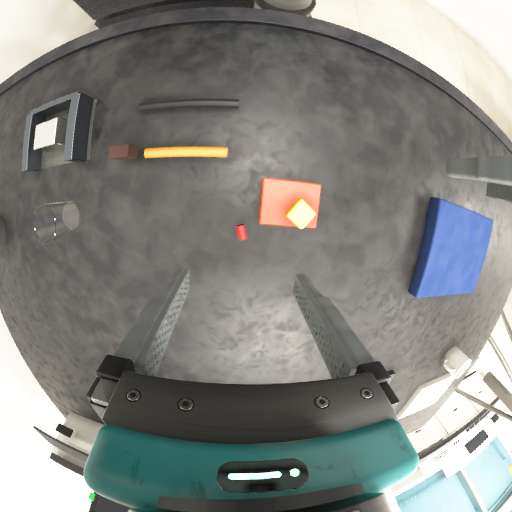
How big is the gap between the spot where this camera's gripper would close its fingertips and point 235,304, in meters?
0.23

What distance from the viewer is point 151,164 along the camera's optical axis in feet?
0.98

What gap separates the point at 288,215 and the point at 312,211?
0.04 metres

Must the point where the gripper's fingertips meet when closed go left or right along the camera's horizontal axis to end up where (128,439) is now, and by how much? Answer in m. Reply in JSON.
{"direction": "left", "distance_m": 0.019}

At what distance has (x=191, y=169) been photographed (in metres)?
0.31

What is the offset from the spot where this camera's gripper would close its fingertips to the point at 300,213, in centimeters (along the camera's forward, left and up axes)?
(13.9, -7.4, 8.1)

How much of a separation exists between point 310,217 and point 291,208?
0.03 metres

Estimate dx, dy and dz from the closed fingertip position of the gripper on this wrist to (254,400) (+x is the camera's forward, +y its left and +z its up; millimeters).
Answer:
(-117, -10, -19)

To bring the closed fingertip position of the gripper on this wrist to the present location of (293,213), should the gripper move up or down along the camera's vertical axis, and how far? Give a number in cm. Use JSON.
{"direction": "up", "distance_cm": 8.0}

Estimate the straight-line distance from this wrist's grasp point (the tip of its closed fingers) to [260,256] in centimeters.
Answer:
19.8

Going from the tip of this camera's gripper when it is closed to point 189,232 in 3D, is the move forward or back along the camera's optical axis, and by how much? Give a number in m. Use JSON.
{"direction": "forward", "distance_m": 0.174}

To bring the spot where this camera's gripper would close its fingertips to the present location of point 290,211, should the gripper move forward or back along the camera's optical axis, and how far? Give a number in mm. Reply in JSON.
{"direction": "forward", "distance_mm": 138}

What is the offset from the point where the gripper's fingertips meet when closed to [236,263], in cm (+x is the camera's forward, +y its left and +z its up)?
(19.7, 2.2, 0.7)

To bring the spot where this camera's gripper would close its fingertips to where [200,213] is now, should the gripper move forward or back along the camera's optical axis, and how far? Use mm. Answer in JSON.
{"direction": "forward", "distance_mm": 166}

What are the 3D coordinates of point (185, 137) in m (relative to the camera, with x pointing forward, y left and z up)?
(0.292, 0.109, 0.183)

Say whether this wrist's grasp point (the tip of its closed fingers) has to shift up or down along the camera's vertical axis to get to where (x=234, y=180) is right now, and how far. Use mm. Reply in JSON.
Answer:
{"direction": "up", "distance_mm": 135}

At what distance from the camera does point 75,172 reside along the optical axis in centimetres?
28.5

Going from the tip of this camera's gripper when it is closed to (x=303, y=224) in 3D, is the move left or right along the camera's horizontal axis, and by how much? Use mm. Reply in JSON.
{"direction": "right", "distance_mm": 80}

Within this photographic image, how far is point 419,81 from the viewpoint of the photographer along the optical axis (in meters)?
0.26

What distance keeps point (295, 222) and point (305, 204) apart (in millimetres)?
30
